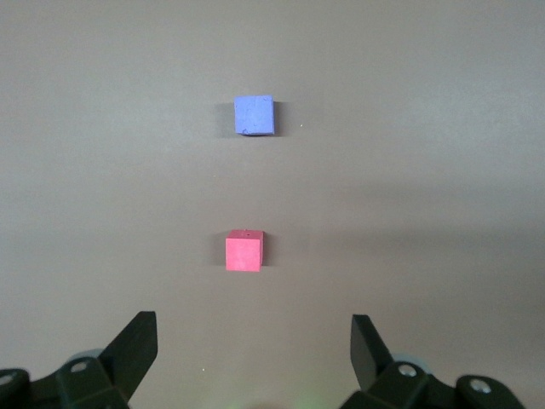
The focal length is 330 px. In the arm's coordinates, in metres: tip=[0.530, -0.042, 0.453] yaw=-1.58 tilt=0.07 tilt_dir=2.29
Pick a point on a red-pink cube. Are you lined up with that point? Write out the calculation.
Red-pink cube: pixel (243, 243)
Going straight down, the gripper lands at: (281, 209)
Error right in the image ≈ -0.067 m
Error up in the image ≈ -0.052 m
Image right, in the arm's axes = (cos(yaw), sin(yaw)) = (cos(-1.58), sin(-1.58)) = (-0.009, -1.000)
Image up, in the arm's axes = (-sin(yaw), cos(yaw)) = (1.000, -0.009)
Move = error right × image right + error up × image up = -0.067 × (-0.009, -1.000) + (-0.052) × (1.000, -0.009) = (-0.051, 0.067) m
New position = tip + move = (0.530, -0.042) + (-0.051, 0.067) = (0.479, 0.025) m
Distance to move = √((-0.051)² + 0.067²) = 0.084 m
Lined up (within 0.02 m)? 0.084 ≥ 0.02, so no
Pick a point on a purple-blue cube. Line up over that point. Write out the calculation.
Purple-blue cube: pixel (254, 110)
Going straight down, the gripper lands at: (281, 209)
Error right in the image ≈ -0.040 m
Error up in the image ≈ 0.170 m
Image right, in the arm's axes = (cos(yaw), sin(yaw)) = (cos(-1.58), sin(-1.58)) = (-0.009, -1.000)
Image up, in the arm's axes = (-sin(yaw), cos(yaw)) = (1.000, -0.009)
Move = error right × image right + error up × image up = -0.040 × (-0.009, -1.000) + 0.170 × (1.000, -0.009) = (0.170, 0.038) m
New position = tip + move = (0.530, -0.042) + (0.170, 0.038) = (0.700, -0.004) m
Distance to move = √(0.170² + 0.038²) = 0.174 m
Lined up to begin with (within 0.02 m)? 0.174 ≥ 0.02, so no
